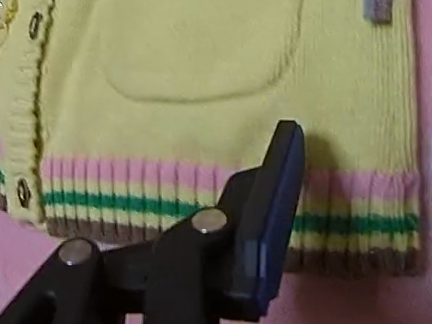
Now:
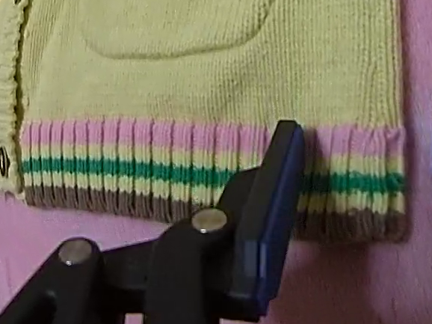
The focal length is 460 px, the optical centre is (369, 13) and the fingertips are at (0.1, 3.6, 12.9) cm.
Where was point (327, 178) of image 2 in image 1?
[349, 220]
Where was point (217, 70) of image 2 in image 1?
[240, 116]
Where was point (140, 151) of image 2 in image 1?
[165, 190]
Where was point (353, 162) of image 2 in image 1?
[374, 206]
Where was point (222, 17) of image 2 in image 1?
[244, 65]
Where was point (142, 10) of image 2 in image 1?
[164, 55]
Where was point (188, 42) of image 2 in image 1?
[211, 88]
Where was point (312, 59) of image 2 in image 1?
[332, 108]
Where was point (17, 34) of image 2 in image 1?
[35, 70]
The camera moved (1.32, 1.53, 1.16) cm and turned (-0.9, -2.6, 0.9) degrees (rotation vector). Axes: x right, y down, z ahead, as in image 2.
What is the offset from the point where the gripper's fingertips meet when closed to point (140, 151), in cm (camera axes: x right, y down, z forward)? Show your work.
Match in image 1: (165, 190)
Lens distortion: too large to triangulate
Estimated depth ~ 13.1 cm
Right of the camera ~ -7.4 cm
Down from the camera ~ 4.5 cm
Offset = (right, down, depth) - fingertips = (-7.4, 4.5, 13.1) - (0.1, 3.6, 12.9) = (-7.5, 0.9, 0.2) cm
If I closed now, would that point be between the fingertips? no
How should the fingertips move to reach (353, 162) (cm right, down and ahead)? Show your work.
Match in image 1: (374, 206)
Lens distortion: large, but it mostly cancels out here
Corrected for the turn = (374, 206) rotated by (0.9, 2.6, -0.9) degrees = (398, 198)
Parallax in x = 398 - 353 = 45 px
Pixels from centre = 398 - 369 = 29 px
Depth = (focal length * move right - pixels from centre * move ahead) / parallax = (460 * 1.32 - 29 * 1.16) / 45 = (607.2 - 33.64) / 45 = 573.56 / 45 = 12.7 cm
Right of the camera ~ -0.5 cm
Down from the camera ~ 4.3 cm
Offset = (right, down, depth) - fingertips = (-0.5, 4.3, 12.7) - (0.1, 3.6, 12.9) = (-0.6, 0.7, -0.2) cm
If I closed now, would that point be between the fingertips? yes
